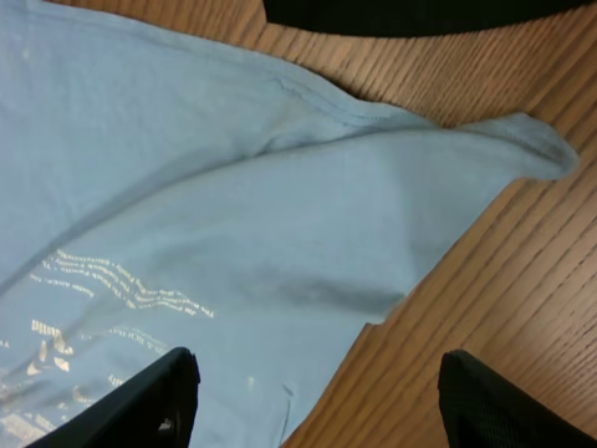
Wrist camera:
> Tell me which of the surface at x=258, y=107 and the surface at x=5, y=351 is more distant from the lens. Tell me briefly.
The surface at x=5, y=351, by depth.
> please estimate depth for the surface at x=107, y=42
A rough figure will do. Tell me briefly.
Somewhere near 27cm.
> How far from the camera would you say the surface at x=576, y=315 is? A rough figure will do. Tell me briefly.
23cm or so.
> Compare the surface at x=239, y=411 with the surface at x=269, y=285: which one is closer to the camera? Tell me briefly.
The surface at x=269, y=285 is in front.
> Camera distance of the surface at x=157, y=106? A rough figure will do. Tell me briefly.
Close to 27cm.
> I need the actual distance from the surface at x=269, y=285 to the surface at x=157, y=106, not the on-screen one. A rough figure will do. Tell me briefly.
The distance is about 14cm.
